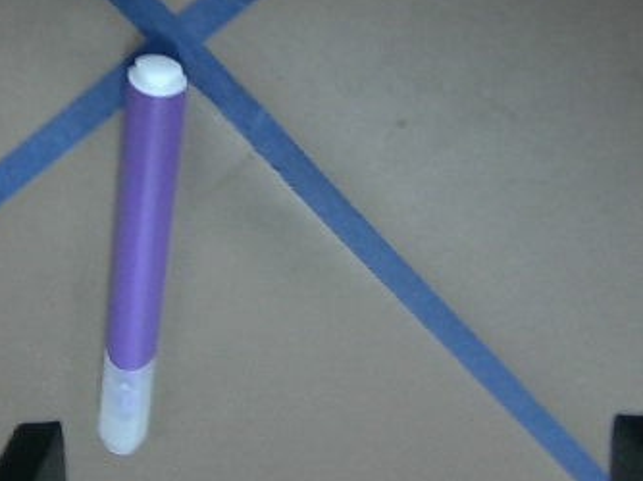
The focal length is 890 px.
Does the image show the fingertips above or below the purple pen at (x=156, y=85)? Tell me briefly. The fingertips appear below the purple pen at (x=156, y=85) in the image.
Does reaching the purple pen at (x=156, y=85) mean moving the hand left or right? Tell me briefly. Left, I think.
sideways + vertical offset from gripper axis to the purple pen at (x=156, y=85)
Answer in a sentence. Go 4.0 cm left and 5.8 cm up.
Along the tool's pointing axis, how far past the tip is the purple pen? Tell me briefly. About 7.3 cm, forward only.
